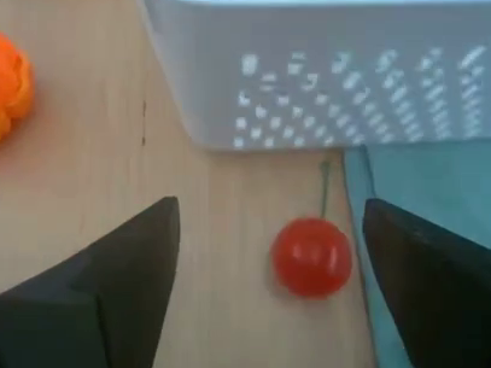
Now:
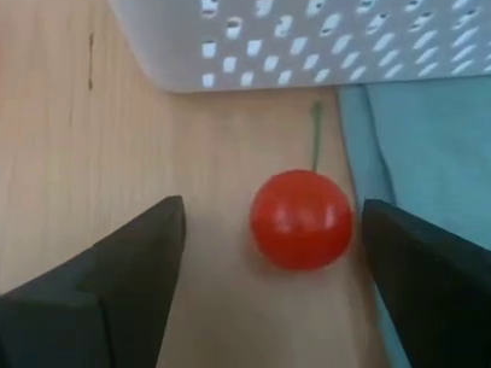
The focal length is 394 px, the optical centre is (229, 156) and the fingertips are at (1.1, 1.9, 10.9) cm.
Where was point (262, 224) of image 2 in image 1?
[281, 258]
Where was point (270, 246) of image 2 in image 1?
[286, 278]
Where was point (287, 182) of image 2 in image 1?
[301, 227]
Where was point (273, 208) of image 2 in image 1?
[290, 247]
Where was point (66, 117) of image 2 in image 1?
[125, 168]
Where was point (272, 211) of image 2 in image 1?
[289, 250]
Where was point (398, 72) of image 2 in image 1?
[392, 140]
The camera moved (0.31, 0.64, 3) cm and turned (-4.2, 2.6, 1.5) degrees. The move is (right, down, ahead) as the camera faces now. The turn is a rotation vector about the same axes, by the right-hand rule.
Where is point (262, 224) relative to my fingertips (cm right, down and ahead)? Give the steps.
In image 1: (281, 258)
Lens distortion: small
With the camera's turn undone = (281, 258) rotated by (4.2, -2.6, -1.5) degrees = (264, 226)
Shift in x = 264 - 262 = 2 px, too small to triangulate
Estimated depth ≈ 9.9 cm
Right of the camera = (x - centre x) · depth / focal length = (262 - 229) · 9.9 / 394 = 0.8 cm
Down from the camera = (y - centre y) · depth / focal length = (224 - 156) · 9.9 / 394 = 1.7 cm
From the fingertips = (right, down, depth) - fingertips = (0.8, 1.7, 9.9) - (1.1, 1.9, 10.9) = (-0.3, -0.2, -1.0) cm
Between the fingers? yes
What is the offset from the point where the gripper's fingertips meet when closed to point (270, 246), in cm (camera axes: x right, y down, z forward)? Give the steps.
In image 1: (286, 278)
Lens distortion: small
With the camera's turn undone = (286, 278) rotated by (4.2, -2.6, -1.5) degrees = (270, 245)
Shift in y = 245 - 246 = -1 px, too small to triangulate
Estimated depth ≈ 9.8 cm
Right of the camera = (x - centre x) · depth / focal length = (270 - 229) · 9.8 / 394 = 1.0 cm
Down from the camera = (y - centre y) · depth / focal length = (246 - 156) · 9.8 / 394 = 2.2 cm
From the fingertips = (right, down, depth) - fingertips = (1.0, 2.2, 9.8) - (1.1, 1.9, 10.9) = (-0.1, 0.3, -1.1) cm
Between the fingers? yes
